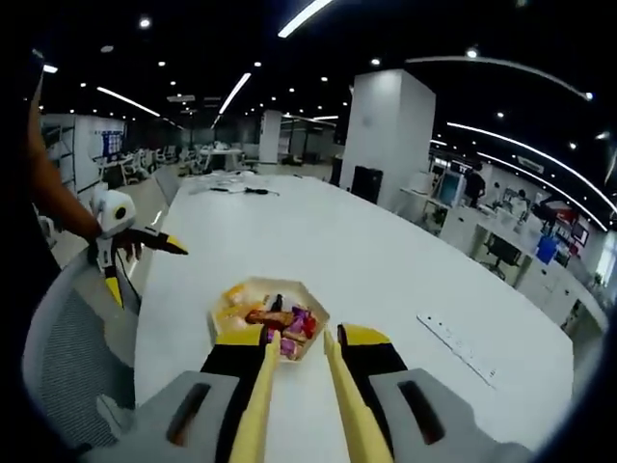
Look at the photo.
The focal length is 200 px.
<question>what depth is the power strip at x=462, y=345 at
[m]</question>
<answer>0.31 m.</answer>
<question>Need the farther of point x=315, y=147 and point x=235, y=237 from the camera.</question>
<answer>Point x=315, y=147.</answer>
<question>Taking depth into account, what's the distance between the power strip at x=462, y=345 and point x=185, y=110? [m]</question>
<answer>7.32 m.</answer>
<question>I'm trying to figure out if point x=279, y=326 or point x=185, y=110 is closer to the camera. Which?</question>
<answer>Point x=279, y=326.</answer>
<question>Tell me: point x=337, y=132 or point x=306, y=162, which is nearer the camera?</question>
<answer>Point x=337, y=132.</answer>
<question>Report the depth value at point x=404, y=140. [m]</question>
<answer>2.44 m.</answer>
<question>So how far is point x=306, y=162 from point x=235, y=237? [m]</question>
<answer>5.76 m.</answer>
